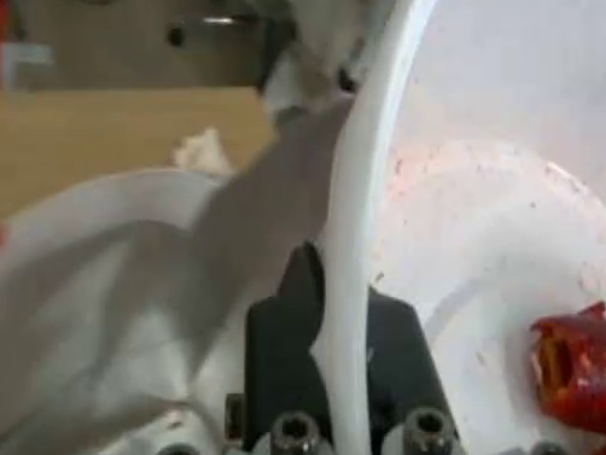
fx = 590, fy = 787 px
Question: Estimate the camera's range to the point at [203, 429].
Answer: 484 mm

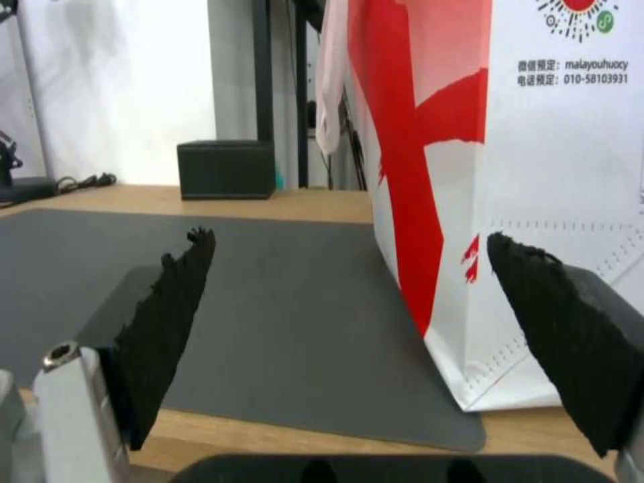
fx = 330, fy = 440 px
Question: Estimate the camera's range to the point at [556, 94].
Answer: 184 mm

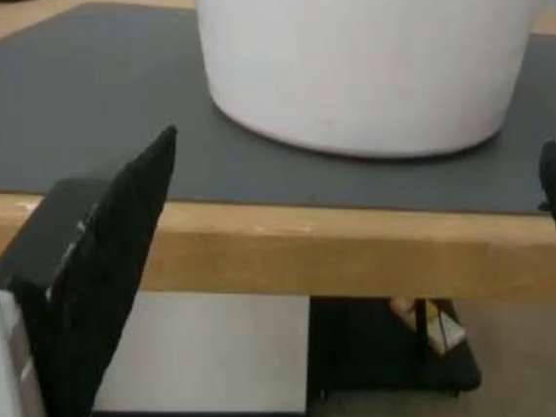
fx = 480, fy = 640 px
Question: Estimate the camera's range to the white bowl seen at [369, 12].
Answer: 207 mm

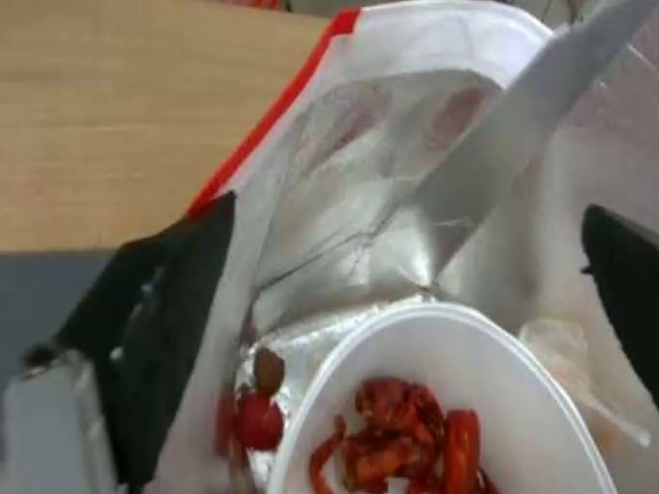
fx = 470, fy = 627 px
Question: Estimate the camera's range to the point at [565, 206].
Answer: 284 mm

